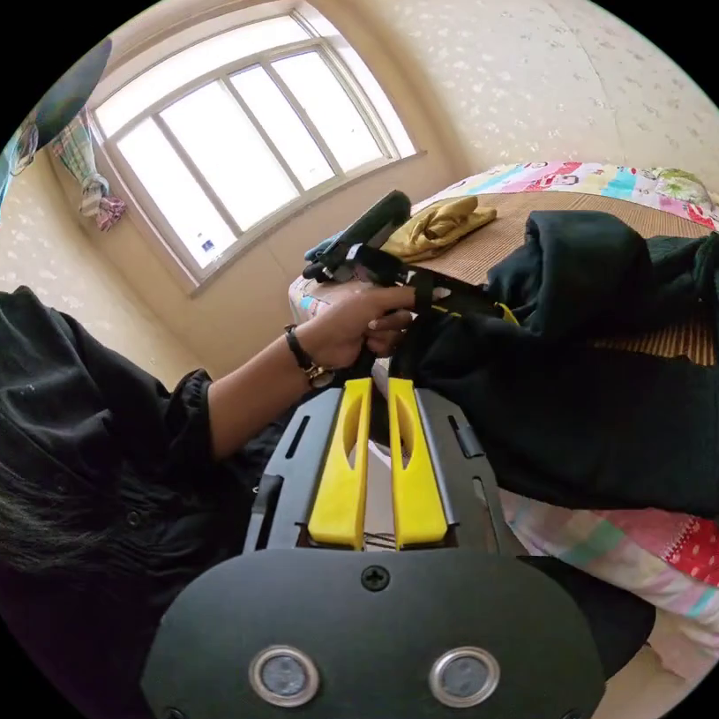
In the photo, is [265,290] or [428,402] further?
[265,290]

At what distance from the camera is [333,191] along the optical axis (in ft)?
4.23

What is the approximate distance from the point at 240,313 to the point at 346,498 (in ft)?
4.82

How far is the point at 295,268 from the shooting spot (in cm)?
136.7

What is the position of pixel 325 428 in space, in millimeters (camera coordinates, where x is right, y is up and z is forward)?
(-13, -25, 88)

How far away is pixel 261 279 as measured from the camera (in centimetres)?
131.5

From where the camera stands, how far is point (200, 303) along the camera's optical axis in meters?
1.21

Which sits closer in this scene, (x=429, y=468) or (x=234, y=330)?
(x=429, y=468)

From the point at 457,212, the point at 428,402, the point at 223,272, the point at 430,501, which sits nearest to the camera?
the point at 430,501

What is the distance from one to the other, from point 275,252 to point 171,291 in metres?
0.62

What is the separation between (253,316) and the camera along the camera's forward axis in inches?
53.83

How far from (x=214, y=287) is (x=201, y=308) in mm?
139

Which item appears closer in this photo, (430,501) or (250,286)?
(430,501)

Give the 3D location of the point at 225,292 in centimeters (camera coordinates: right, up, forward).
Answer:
(-74.8, 38.8, 125.3)

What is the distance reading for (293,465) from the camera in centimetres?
7.4

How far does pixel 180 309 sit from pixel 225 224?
55.5 centimetres

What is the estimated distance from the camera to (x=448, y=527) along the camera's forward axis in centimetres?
5.4

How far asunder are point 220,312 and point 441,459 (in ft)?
4.88

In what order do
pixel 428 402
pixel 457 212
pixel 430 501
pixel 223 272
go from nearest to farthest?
pixel 430 501, pixel 428 402, pixel 457 212, pixel 223 272

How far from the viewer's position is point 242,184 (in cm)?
119.7

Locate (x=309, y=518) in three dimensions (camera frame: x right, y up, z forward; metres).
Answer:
(-0.015, -0.043, 0.058)

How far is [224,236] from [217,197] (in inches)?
10.07

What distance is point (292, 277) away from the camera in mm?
1381
